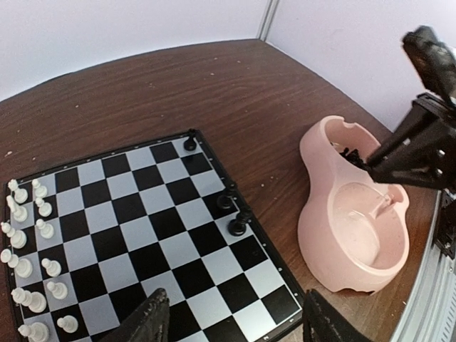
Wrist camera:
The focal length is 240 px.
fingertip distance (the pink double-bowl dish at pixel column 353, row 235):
256 millimetres
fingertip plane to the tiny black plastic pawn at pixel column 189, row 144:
230 millimetres
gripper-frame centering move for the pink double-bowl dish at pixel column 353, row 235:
right 158 millimetres and down 104 millimetres
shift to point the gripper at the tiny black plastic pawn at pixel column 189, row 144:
left 62 millimetres and up 2 millimetres
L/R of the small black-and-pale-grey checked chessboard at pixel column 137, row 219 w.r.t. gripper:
left
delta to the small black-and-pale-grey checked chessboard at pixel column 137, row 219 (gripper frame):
left 103 millimetres, down 47 millimetres and forward 130 millimetres
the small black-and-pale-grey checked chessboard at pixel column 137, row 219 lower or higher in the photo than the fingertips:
higher
